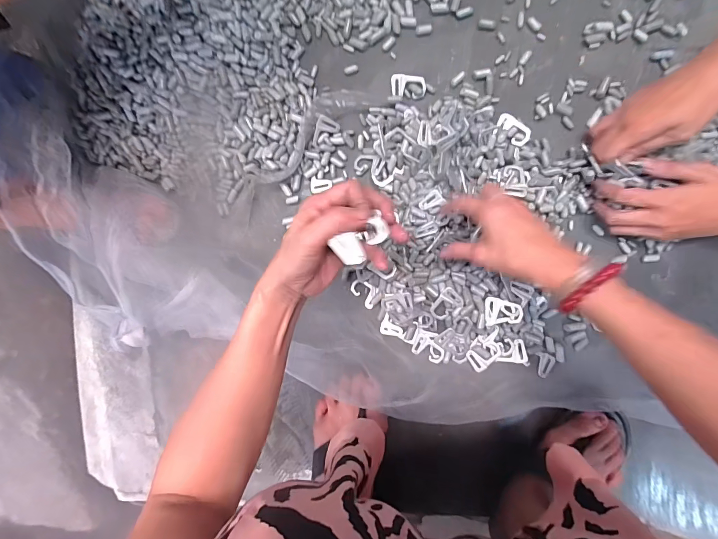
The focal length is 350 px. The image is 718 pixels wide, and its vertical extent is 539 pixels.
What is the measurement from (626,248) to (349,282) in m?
0.34

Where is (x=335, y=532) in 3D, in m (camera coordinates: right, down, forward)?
(-0.010, 0.113, 0.152)

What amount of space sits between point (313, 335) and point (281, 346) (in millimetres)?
125

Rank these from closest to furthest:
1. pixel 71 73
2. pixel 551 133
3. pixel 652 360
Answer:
pixel 652 360, pixel 551 133, pixel 71 73

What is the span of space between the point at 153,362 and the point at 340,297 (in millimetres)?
312

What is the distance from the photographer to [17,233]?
40.7 cm

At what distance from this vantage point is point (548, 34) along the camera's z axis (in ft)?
1.38

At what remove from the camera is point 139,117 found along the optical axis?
478mm

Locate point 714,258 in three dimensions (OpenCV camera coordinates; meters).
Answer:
(0.410, -0.013, 0.407)

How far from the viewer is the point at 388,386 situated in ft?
1.48

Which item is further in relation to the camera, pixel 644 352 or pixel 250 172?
pixel 250 172

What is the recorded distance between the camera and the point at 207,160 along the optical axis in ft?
1.56

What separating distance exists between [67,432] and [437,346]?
0.77 meters

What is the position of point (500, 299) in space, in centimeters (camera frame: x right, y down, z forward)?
(16.9, 3.6, 42.2)

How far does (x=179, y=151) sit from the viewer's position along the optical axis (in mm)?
483

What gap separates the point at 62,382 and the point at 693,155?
107.1 cm

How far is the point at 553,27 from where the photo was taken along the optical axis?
41.8 centimetres

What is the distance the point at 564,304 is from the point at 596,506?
0.480ft

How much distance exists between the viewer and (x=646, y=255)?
0.43 m

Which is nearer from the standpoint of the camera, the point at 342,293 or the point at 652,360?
the point at 652,360

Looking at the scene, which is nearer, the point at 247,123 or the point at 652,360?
the point at 652,360

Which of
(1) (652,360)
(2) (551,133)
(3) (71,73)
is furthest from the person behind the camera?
(3) (71,73)

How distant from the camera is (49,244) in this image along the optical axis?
0.44 metres
